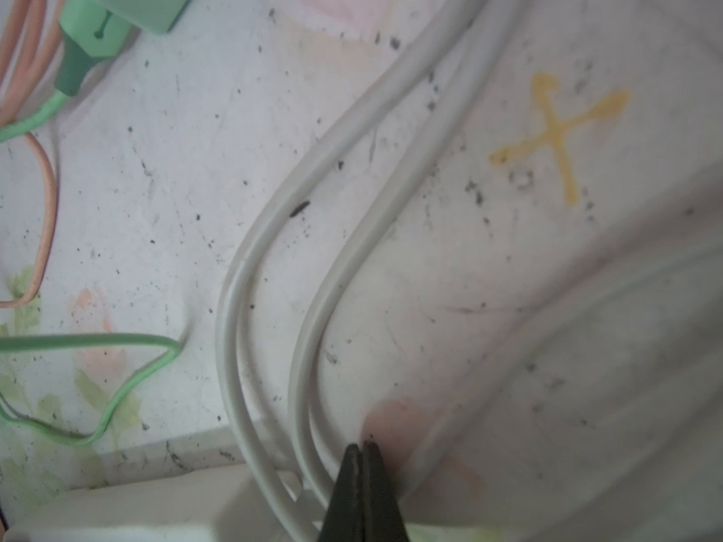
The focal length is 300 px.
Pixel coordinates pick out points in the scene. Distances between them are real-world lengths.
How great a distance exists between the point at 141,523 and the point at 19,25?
173 millimetres

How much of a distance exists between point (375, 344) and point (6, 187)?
209 mm

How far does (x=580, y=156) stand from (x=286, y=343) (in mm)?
93

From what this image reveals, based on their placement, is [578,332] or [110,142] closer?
[578,332]

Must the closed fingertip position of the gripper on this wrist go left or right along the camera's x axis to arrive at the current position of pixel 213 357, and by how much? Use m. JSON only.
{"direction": "left", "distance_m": 0.057}

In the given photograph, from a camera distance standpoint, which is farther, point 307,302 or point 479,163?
point 307,302

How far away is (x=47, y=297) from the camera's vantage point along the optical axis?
0.521ft

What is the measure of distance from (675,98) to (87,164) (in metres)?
0.189

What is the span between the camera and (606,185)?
6.4cm

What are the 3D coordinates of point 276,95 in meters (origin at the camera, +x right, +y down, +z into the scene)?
(-0.025, -0.048, 0.092)

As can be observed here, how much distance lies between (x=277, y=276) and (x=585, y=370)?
8.8 centimetres

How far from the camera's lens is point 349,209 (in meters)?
0.087

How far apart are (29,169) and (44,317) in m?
0.072

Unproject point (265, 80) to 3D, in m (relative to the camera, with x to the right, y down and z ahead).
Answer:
(-0.029, -0.053, 0.093)

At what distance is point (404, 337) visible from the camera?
0.085m

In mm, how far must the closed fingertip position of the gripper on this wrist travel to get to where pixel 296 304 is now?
50

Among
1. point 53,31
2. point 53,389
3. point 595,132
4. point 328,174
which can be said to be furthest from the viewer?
point 53,389

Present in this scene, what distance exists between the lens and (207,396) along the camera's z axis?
0.398 feet

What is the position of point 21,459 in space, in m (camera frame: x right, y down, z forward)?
(-0.238, 0.122, 0.205)

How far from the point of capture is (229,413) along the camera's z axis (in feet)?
0.351

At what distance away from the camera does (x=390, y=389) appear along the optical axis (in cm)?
8.9

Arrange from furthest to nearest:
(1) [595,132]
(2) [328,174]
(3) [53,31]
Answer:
(3) [53,31] > (2) [328,174] > (1) [595,132]

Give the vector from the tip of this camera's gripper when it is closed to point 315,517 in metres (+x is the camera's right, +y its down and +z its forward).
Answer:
(-0.016, 0.029, 0.014)

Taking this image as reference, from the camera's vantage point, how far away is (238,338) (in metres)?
0.111

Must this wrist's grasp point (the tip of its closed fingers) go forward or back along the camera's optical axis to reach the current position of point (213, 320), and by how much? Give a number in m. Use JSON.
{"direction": "forward", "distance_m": 0.022}

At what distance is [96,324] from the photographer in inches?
5.70

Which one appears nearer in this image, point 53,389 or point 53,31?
point 53,31
